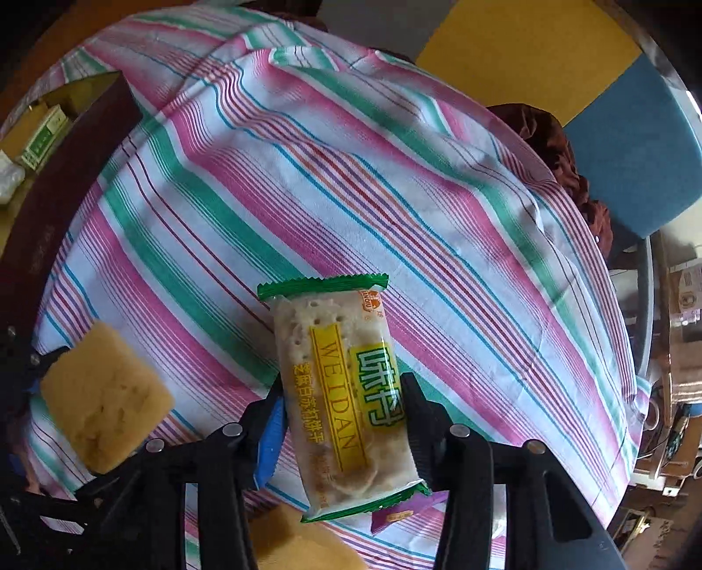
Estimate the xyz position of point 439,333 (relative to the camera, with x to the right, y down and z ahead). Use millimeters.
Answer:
(56, 17, 154)

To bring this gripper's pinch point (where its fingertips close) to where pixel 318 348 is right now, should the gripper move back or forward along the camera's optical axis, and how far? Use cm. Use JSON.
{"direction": "back", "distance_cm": 2.5}

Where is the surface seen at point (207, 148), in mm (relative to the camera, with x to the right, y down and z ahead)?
(-92, -106, 141)

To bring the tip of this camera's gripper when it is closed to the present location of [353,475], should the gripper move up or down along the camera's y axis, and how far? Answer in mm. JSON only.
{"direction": "down", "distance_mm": 27}

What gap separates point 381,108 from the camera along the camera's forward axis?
0.159 meters

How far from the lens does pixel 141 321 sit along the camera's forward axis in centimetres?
11.6

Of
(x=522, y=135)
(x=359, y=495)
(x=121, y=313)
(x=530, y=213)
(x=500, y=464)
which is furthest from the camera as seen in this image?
(x=522, y=135)

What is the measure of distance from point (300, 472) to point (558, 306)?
22.7cm

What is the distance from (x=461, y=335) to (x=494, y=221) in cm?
8.4

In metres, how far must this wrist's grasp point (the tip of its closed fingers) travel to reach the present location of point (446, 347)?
0.066

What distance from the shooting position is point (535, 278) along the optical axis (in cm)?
17.3

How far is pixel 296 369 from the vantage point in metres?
0.102

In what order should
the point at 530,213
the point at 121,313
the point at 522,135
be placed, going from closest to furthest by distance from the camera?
the point at 121,313, the point at 530,213, the point at 522,135

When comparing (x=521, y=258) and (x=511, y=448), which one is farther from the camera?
(x=521, y=258)

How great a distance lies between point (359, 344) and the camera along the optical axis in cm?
10.5

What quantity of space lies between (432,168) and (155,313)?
7.51 inches

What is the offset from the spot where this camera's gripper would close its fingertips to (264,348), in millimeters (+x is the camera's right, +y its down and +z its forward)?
(-41, -15, 1)

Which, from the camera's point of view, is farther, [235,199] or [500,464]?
[235,199]

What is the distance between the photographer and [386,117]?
15.9 centimetres

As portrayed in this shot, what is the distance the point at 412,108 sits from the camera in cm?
15.5

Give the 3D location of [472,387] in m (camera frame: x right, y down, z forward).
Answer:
(0.082, 0.053, 0.154)

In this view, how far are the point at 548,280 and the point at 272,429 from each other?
218 mm

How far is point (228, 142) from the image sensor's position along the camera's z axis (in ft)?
0.464

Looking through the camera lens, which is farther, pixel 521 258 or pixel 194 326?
pixel 521 258

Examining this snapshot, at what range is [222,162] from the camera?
0.447ft

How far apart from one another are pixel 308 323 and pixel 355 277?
0.029 meters

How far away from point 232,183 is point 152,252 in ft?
0.201
